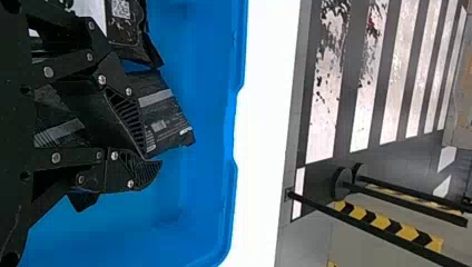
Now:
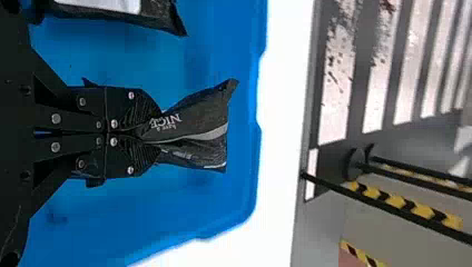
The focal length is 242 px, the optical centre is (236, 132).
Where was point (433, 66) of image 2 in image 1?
[416, 88]
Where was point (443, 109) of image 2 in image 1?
[426, 130]
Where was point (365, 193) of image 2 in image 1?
[352, 213]
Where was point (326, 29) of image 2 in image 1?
[315, 51]
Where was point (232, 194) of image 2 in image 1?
[205, 233]
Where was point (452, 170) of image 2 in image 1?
[435, 190]
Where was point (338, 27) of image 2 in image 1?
[327, 49]
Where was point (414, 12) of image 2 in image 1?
[398, 38]
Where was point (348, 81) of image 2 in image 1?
[336, 101]
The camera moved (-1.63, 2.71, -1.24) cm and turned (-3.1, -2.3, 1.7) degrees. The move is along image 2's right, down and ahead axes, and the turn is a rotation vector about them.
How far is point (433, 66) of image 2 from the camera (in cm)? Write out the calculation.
Match in image 1: (416, 88)
Lens distortion: small
Without the rotation = (416, 88) rotated by (3.1, 2.3, -1.7) degrees = (432, 67)
Disparity in x = 432 - 433 = -1 px, too small to triangulate
Estimated depth ≈ 317.2 cm
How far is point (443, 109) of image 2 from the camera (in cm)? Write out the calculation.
Match in image 1: (426, 130)
Lens distortion: small
Without the rotation = (426, 130) rotated by (3.1, 2.3, -1.7) degrees = (442, 111)
Disparity in y = 111 - 109 = 2 px, too small to triangulate
Estimated depth ≈ 386.5 cm
